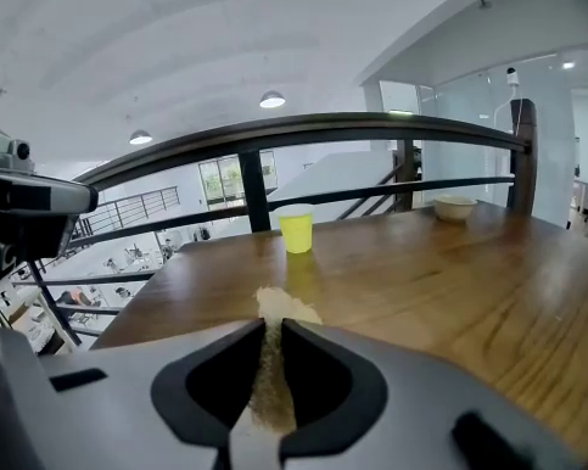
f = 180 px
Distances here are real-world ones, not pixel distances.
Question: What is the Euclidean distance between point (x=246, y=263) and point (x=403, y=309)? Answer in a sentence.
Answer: I'd say 247 mm.

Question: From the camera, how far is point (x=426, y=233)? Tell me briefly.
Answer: Around 341 mm.

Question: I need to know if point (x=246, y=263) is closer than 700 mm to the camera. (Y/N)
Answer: Y

